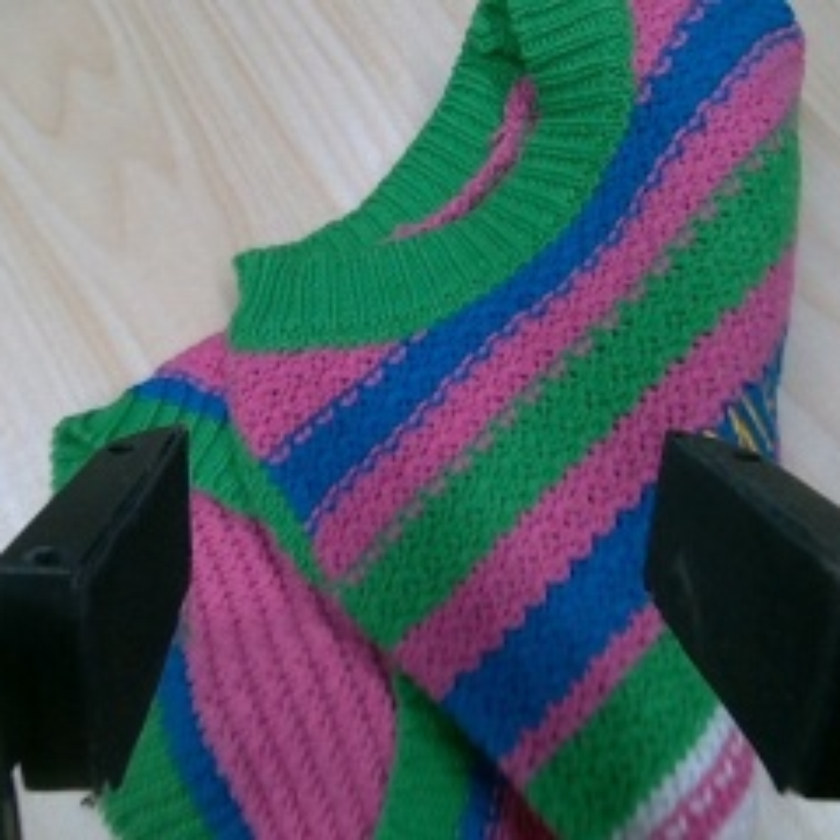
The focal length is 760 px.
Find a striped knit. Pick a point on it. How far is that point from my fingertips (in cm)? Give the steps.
Where the fingertips would meet: pixel (405, 478), depth ≈ 11.2 cm
Striped knit: pixel (432, 684), depth ≈ 13.6 cm
Ahead = object depth - fingertip depth = 13.6 - 11.2 = 2.4 cm
Right of the fingertips ≈ 0.7 cm
Down from the fingertips ≈ 3.9 cm
Distance = √(ahead² + right² + down²) = √(2.4² + 0.7² + 3.9²) = 4.6 cm
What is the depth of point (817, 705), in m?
0.070
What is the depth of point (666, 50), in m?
0.158
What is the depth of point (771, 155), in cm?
15.0
